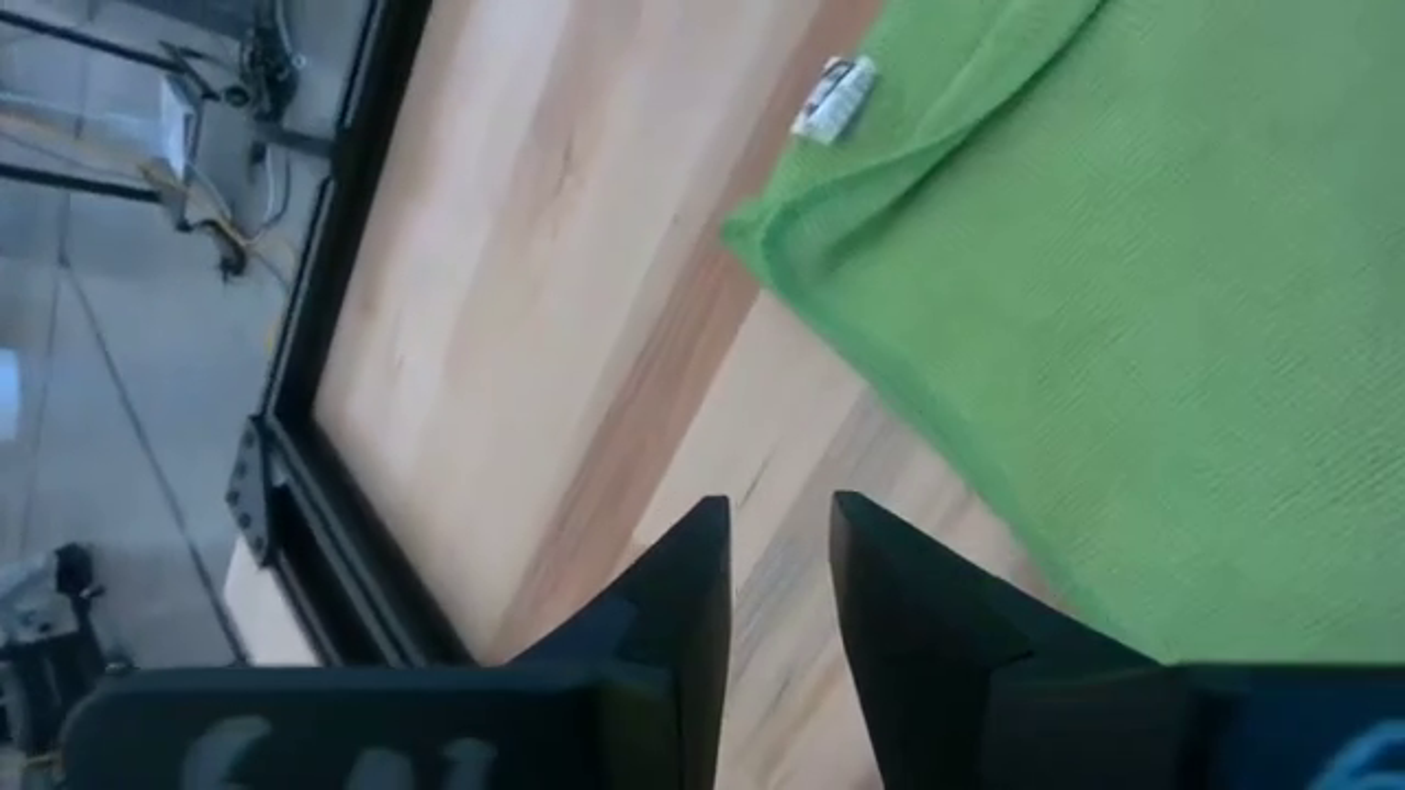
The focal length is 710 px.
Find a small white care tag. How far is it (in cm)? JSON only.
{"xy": [846, 80], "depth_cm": 18.9}
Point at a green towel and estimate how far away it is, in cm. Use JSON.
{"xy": [1085, 242], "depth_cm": 15.7}
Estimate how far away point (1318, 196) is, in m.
0.133
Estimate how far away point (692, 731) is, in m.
0.065
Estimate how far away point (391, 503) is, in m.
0.344
